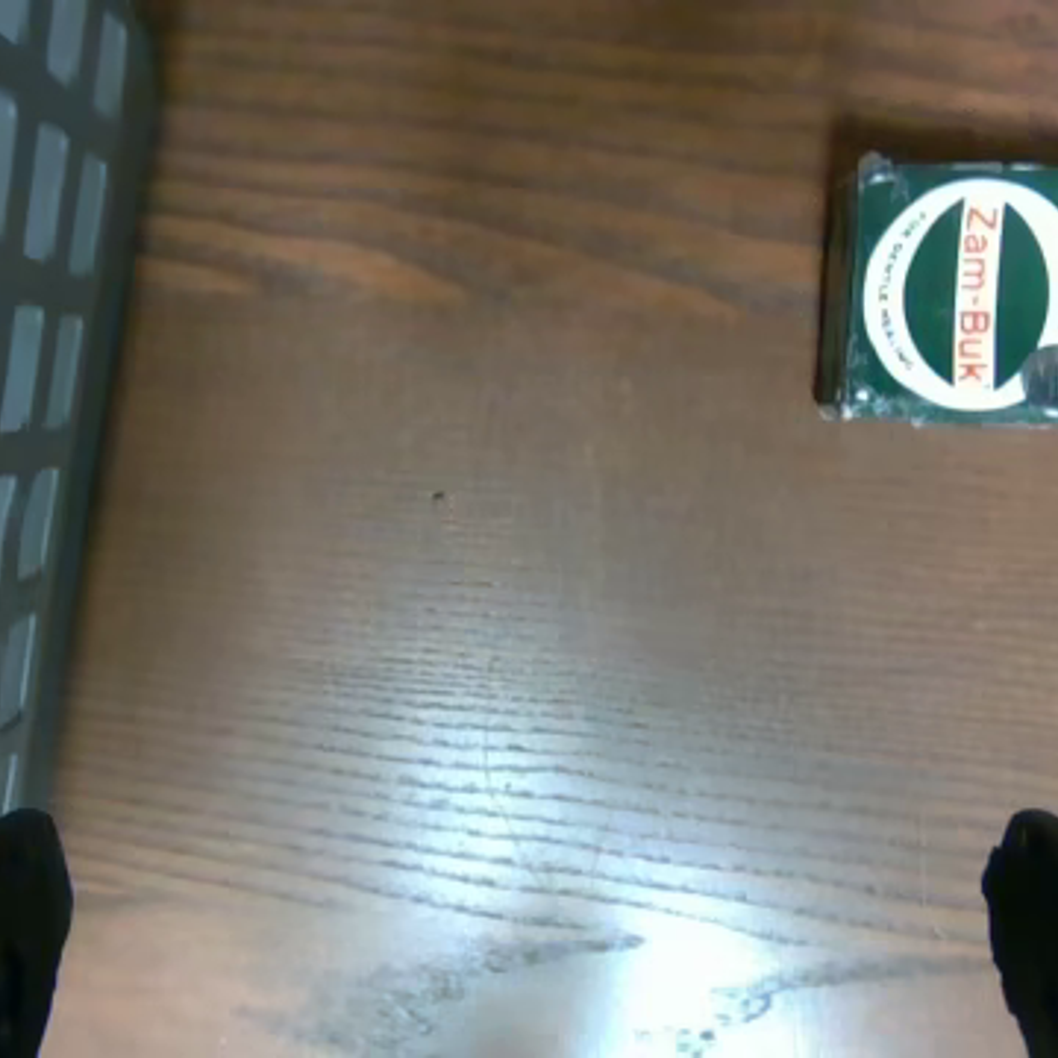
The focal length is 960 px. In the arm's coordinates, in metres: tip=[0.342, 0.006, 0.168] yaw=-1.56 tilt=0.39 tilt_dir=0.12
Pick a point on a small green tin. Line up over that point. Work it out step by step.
Small green tin: pixel (962, 295)
Where the gripper would land: (542, 606)
Error right in the image ≈ 0.103 m
Error up in the image ≈ 0.083 m
Image right, in the arm's axes = (cos(yaw), sin(yaw)) = (cos(-1.56), sin(-1.56)) = (0.011, -1.000)
Image up, in the arm's axes = (-sin(yaw), cos(yaw)) = (1.000, 0.011)
Move = error right × image right + error up × image up = 0.103 × (0.011, -1.000) + 0.083 × (1.000, 0.011) = (0.084, -0.102) m
Goal = tip + move = (0.342, 0.006) + (0.084, -0.102) = (0.426, -0.096) m
Length of the move = √(0.084² + (-0.102)²) = 0.132 m
Lined up before moving (within 0.02 m)? 0.132 ≥ 0.02, so no
